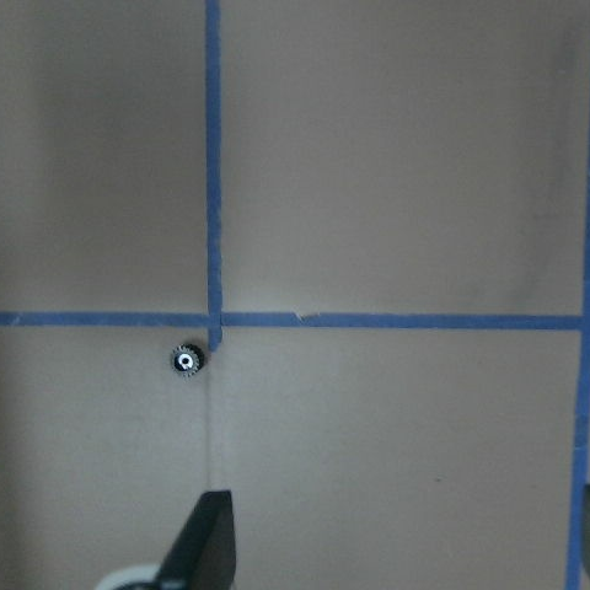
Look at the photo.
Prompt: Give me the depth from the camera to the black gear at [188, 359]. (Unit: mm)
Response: ~382 mm

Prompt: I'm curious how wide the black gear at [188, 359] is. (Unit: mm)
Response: ~21 mm

